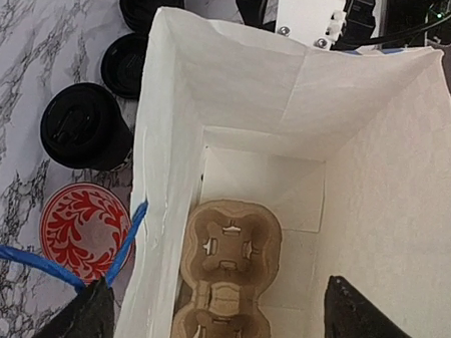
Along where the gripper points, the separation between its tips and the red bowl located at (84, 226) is 0.231 m.
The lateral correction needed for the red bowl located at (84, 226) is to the left.
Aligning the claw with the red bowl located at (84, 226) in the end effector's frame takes 0.161 m left and 0.188 m down.
